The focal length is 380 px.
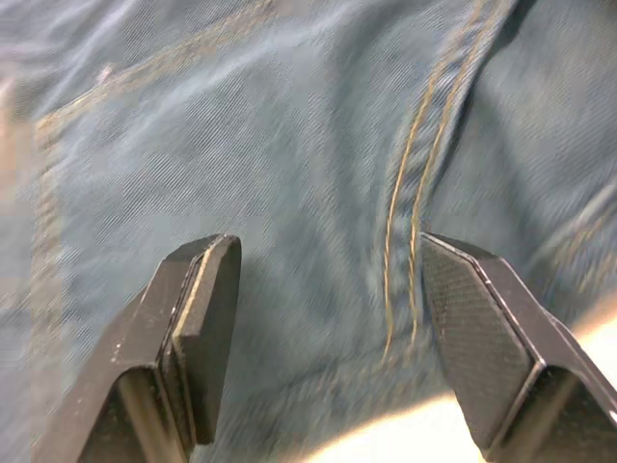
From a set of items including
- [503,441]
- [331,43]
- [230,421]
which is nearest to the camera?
[503,441]

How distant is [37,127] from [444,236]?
6.49 inches

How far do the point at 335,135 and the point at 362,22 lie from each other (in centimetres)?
3.7

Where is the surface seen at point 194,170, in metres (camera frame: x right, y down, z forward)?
(-0.036, -0.019, 0.123)

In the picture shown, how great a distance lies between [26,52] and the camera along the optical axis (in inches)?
6.67

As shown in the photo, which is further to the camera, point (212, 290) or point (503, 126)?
point (503, 126)

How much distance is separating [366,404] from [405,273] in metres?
0.034

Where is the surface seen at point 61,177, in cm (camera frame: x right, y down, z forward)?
(-9.1, -1.9, 14.1)

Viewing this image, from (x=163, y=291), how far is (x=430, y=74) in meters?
0.091

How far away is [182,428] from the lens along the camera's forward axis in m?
0.067

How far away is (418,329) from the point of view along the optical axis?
0.303 feet

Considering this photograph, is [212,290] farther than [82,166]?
No

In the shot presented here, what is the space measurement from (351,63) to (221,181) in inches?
2.12

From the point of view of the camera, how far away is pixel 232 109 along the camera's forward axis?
124 mm

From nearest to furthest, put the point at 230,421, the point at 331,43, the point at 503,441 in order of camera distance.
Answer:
the point at 503,441
the point at 230,421
the point at 331,43

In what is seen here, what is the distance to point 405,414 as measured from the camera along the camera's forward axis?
91mm

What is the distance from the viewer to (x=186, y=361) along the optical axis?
0.062 meters

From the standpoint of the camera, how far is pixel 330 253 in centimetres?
10.4

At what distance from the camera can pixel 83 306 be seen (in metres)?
0.120

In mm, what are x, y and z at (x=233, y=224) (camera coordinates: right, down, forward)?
(-22, -2, 115)

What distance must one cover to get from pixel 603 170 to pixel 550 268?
0.028 metres

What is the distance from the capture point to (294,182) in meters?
0.112
